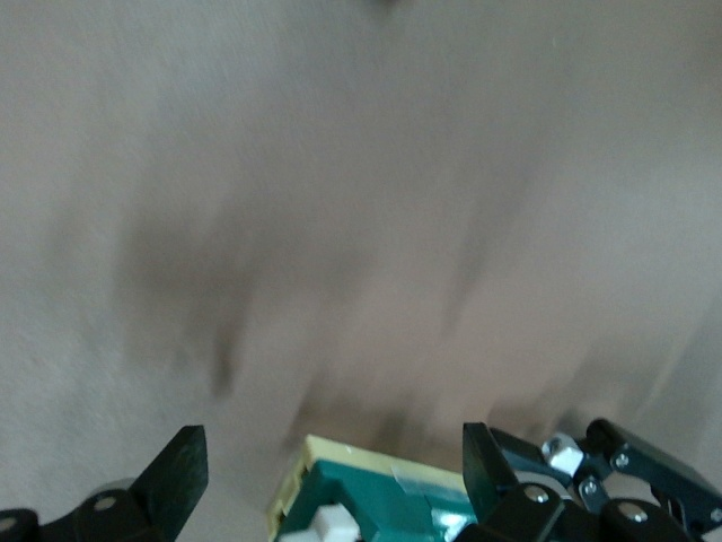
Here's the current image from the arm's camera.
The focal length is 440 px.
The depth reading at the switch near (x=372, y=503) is 6 in.
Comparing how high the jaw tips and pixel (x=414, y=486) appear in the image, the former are higher.
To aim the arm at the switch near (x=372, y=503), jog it 1 in right and 1 in down.
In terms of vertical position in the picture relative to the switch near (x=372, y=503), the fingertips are further up.
